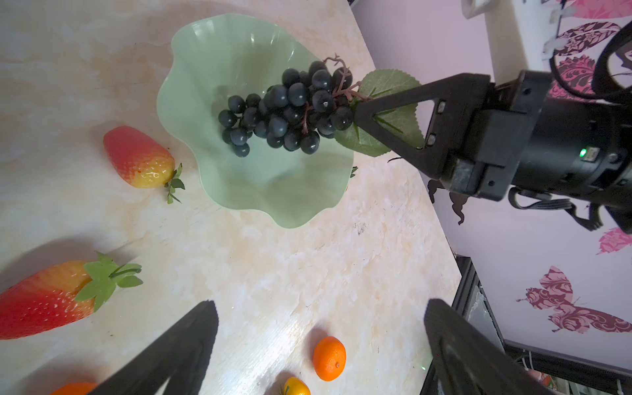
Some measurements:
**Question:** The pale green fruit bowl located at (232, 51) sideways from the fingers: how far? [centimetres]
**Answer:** 9.4 to the left

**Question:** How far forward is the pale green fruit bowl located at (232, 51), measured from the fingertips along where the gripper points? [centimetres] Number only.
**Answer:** 22.4

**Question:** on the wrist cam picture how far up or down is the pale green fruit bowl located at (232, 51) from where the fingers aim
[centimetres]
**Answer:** 10.4 up

